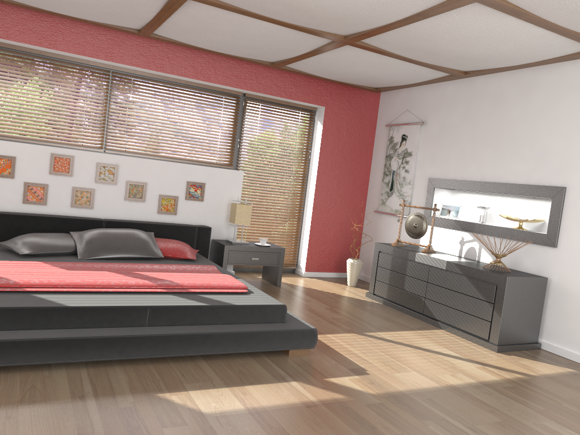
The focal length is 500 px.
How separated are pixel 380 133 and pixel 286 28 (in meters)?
2.68

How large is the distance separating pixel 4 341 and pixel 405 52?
3638 millimetres

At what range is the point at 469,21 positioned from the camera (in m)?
3.40

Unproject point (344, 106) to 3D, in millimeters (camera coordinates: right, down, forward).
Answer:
(678, -1382, 6235)

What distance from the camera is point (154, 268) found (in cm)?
393

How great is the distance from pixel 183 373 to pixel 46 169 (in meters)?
2.84

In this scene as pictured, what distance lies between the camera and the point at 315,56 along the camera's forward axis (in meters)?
4.83

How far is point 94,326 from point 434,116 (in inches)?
166

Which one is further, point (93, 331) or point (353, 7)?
point (353, 7)

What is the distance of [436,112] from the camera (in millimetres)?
5547

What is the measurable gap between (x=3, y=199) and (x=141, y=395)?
2.98 metres

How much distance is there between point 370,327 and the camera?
424cm

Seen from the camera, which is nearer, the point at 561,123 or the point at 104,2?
the point at 104,2

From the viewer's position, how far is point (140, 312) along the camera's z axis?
294cm

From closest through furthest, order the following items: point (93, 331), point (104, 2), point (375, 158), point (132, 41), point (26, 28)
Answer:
point (93, 331) < point (104, 2) < point (26, 28) < point (132, 41) < point (375, 158)

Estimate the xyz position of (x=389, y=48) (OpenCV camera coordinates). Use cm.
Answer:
(85, -144, 430)

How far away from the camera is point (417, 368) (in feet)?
11.0

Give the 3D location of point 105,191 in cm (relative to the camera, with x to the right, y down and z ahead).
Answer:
(-182, -26, 496)

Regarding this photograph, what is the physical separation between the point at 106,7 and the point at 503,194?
395 centimetres

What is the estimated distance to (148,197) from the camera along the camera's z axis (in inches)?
203

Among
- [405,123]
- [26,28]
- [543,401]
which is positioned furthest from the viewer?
[405,123]

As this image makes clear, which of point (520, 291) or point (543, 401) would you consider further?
point (520, 291)

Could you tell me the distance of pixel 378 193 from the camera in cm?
635
